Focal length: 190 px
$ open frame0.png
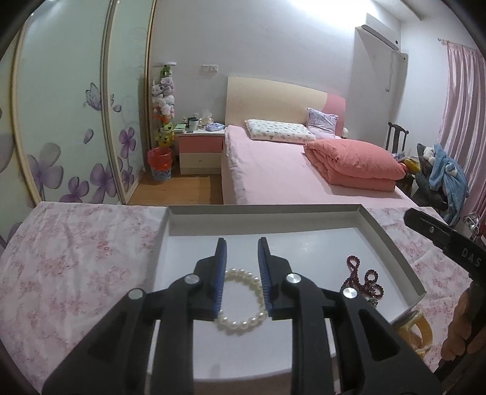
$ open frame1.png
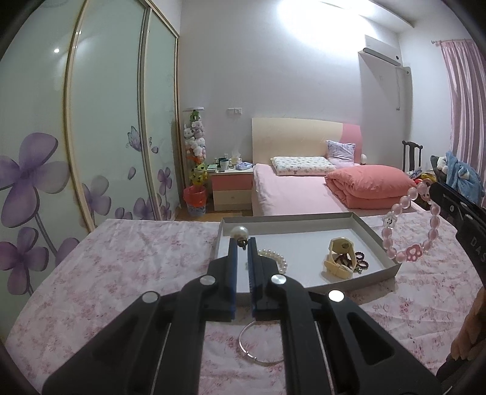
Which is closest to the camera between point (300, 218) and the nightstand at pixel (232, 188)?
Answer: point (300, 218)
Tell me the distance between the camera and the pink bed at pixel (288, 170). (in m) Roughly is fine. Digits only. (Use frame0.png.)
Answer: 1.2
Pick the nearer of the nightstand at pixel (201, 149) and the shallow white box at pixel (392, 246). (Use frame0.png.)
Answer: shallow white box
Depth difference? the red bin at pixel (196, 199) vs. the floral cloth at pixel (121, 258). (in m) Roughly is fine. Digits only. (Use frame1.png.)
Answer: 1.6
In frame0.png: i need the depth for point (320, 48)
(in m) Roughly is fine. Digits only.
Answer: 1.5
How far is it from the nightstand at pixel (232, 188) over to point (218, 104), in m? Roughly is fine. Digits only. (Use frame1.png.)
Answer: 1.0
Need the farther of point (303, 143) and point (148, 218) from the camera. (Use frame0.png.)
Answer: point (303, 143)
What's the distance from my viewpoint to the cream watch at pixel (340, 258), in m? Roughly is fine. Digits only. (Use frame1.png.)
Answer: 0.3
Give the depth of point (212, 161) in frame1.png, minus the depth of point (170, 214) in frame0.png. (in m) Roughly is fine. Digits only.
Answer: 2.0
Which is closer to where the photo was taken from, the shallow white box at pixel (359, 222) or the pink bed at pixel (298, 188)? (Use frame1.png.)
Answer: shallow white box
